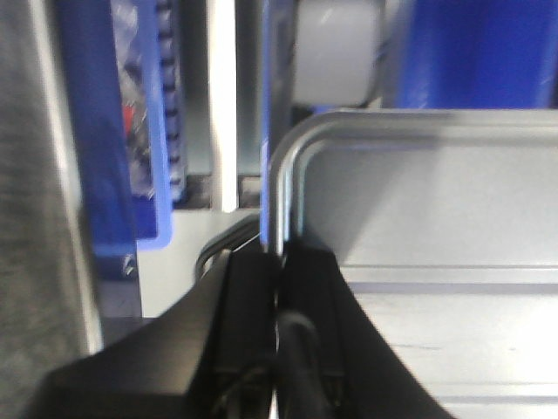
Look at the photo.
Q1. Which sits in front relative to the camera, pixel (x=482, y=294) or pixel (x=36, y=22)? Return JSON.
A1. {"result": "pixel (x=36, y=22)"}

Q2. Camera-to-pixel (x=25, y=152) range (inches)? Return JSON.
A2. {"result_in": 3.8}

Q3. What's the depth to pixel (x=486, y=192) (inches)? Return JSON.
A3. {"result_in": 4.6}

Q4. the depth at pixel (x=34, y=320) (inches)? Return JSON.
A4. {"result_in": 4.4}

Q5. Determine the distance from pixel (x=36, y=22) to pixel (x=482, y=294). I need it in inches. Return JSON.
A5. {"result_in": 5.2}

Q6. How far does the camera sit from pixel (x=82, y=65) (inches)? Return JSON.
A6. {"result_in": 4.2}

